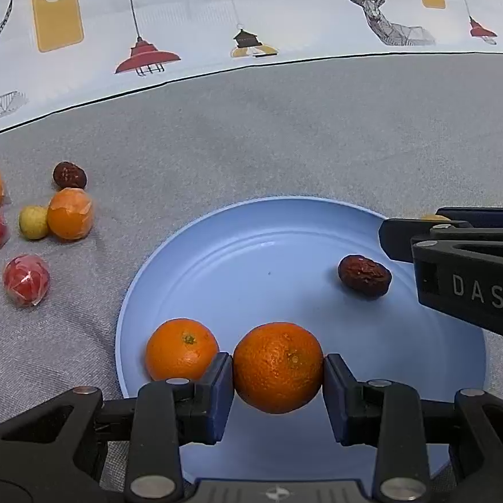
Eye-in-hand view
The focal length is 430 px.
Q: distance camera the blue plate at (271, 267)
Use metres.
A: about 0.273 m
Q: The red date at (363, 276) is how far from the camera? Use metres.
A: about 0.257 m
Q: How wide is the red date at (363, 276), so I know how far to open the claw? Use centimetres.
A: about 2.3 cm
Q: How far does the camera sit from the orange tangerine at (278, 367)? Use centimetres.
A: about 14.0 cm
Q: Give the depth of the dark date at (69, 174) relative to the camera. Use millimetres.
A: about 317 mm
